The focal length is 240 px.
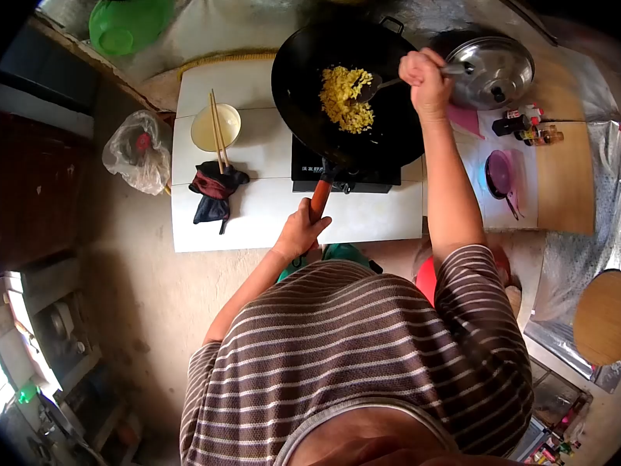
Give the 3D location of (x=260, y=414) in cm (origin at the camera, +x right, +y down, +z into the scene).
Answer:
(-4.8, 16.6, 17.1)

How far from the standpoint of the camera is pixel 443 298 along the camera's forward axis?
0.875 ft

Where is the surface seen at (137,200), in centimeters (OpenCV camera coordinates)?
(-114.4, -22.5, 126.9)

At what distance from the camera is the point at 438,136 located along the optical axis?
0.292 metres

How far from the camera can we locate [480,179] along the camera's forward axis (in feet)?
2.358

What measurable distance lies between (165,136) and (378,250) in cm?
138.4

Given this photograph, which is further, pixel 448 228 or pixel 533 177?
pixel 533 177

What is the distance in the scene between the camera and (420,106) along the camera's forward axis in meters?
0.287

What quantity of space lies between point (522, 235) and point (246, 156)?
4.993 feet

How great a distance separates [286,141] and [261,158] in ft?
0.304

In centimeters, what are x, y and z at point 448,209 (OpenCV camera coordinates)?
(20.3, -3.6, 31.0)

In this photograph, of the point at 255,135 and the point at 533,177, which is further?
the point at 533,177

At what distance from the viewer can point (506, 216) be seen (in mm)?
750

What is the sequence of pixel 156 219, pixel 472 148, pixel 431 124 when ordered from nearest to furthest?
pixel 431 124, pixel 472 148, pixel 156 219

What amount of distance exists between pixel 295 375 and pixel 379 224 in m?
0.599

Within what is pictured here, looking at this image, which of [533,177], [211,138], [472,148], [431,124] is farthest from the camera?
[533,177]

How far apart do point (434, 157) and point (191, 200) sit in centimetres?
61.4

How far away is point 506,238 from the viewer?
1156 mm

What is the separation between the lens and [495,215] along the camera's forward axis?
2.438ft

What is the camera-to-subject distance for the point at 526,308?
3.094ft

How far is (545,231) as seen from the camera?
2.796 feet

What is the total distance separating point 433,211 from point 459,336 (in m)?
0.202

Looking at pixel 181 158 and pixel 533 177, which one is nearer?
pixel 181 158
